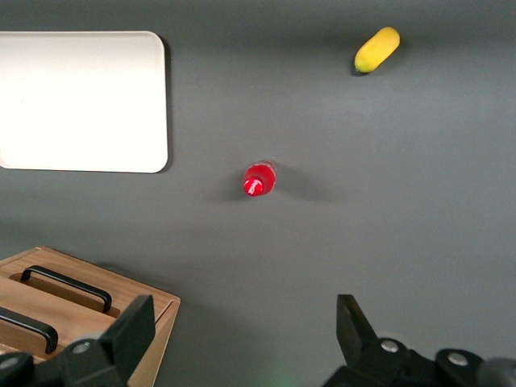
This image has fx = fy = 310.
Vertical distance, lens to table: 60.9 cm
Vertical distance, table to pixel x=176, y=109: 0.0 cm
